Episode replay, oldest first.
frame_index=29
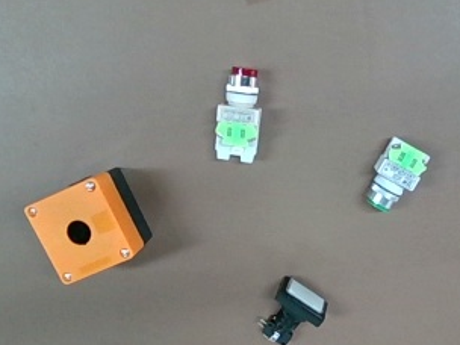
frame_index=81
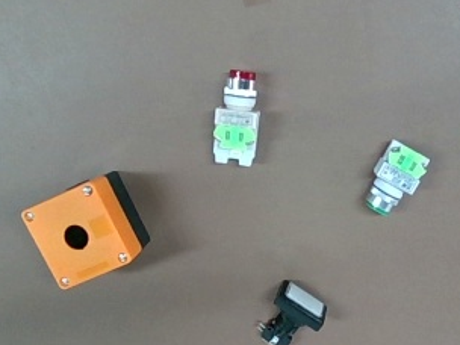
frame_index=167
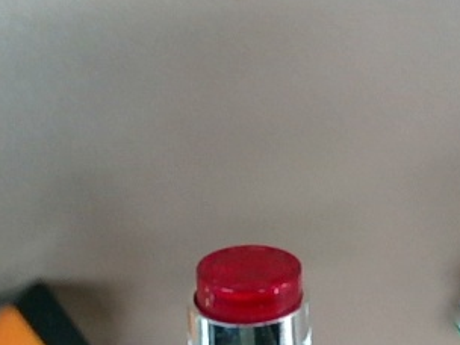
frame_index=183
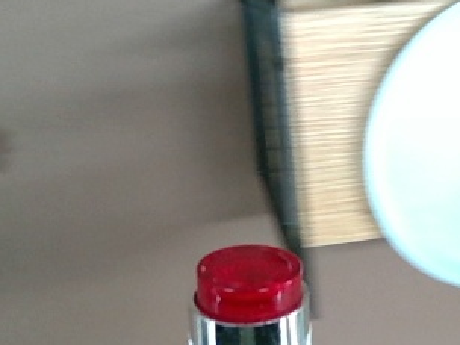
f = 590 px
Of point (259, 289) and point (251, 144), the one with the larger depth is point (251, 144).
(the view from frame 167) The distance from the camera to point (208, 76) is 0.285 m.
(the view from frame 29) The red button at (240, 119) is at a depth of 0.520 m.
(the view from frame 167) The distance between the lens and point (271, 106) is 0.285 m.
